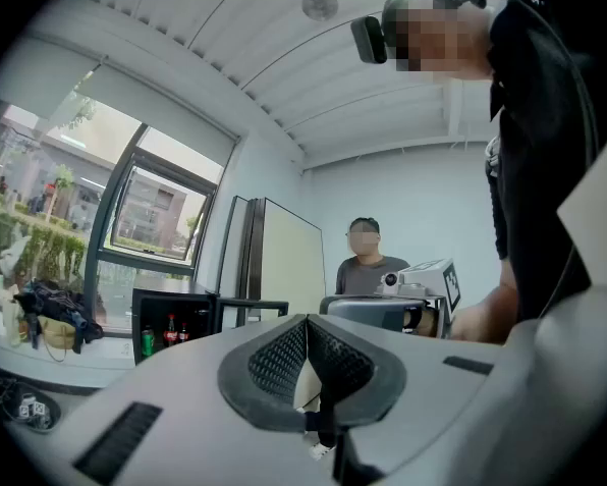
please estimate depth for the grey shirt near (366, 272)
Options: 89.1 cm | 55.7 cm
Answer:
89.1 cm
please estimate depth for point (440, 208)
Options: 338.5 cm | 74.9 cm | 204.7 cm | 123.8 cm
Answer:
123.8 cm
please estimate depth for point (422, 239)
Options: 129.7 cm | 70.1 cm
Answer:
129.7 cm
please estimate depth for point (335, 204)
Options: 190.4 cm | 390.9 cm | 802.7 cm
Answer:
190.4 cm
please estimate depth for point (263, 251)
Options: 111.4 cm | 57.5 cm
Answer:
111.4 cm
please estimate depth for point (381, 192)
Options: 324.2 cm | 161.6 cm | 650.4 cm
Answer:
161.6 cm
